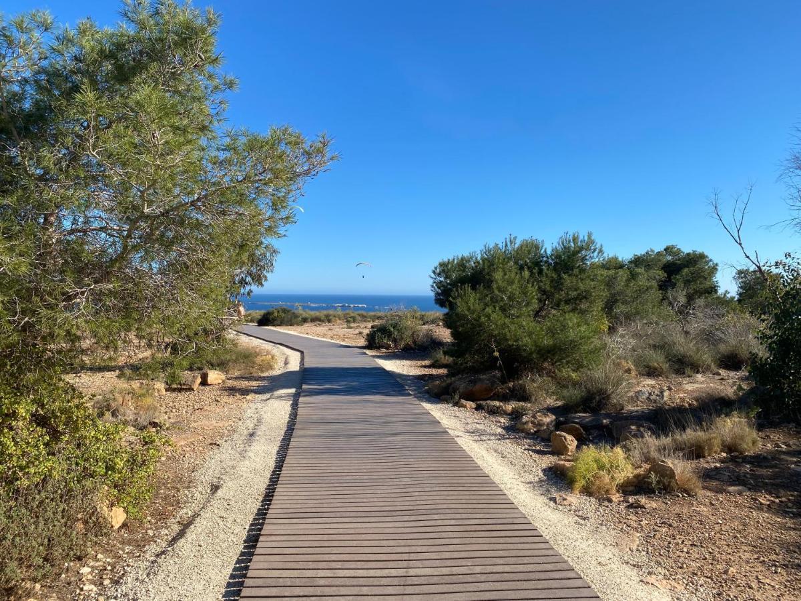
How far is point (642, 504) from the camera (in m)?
5.758
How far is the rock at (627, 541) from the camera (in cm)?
486.9
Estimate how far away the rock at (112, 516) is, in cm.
505.5
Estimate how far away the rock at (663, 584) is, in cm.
410.5
